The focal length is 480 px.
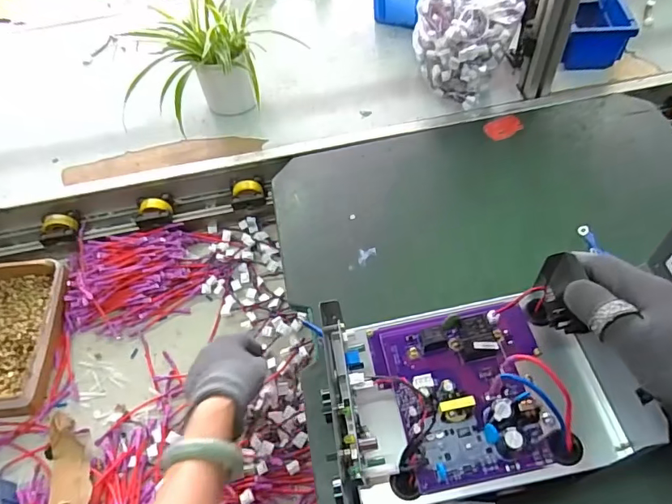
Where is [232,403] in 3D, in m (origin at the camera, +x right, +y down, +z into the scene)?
(-0.098, 0.144, 0.453)

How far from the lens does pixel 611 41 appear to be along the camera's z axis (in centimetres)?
74.6

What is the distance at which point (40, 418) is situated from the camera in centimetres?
62.6

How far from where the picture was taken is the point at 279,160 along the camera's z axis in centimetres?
75.9

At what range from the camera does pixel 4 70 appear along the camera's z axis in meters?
0.96

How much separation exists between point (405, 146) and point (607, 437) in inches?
19.32

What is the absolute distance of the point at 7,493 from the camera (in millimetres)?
550

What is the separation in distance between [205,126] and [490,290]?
537mm

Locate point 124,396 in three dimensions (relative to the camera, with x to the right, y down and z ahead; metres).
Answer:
(-0.283, 0.194, 0.641)

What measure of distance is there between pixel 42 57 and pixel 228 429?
89.6 cm

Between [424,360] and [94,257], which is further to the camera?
[94,257]

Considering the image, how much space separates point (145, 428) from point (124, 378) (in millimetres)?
87

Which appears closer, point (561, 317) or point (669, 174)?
point (561, 317)

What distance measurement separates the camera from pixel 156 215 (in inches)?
29.22

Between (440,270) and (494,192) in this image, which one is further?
(494,192)

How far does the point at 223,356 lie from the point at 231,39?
19.77 inches

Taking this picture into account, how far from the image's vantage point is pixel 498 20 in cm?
68.1

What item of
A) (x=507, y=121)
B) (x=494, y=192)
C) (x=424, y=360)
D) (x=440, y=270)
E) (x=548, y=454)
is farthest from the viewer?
(x=507, y=121)

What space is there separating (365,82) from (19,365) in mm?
676

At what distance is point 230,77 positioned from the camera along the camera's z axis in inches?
29.17

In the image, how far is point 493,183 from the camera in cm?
67.4

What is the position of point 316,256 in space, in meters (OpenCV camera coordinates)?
(-0.025, 0.006, 0.629)

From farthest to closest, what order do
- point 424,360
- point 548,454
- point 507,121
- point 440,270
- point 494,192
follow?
point 507,121 > point 494,192 > point 440,270 > point 424,360 > point 548,454
